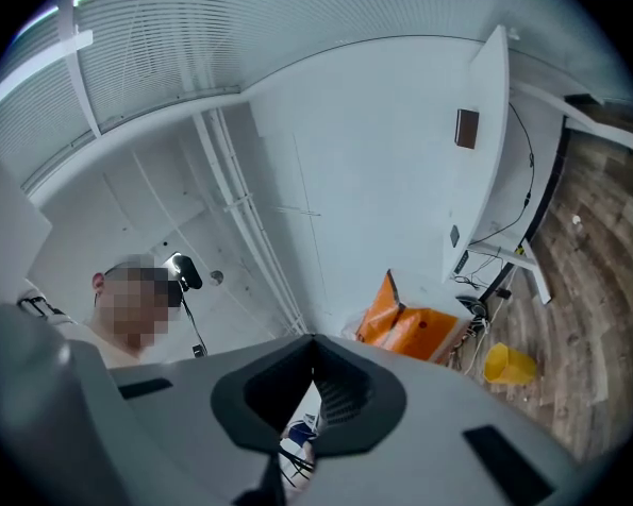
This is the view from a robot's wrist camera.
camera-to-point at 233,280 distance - 10.8 ft
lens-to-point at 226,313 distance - 10.6 ft
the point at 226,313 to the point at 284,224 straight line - 8.2 ft
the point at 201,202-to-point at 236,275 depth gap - 3.5 ft
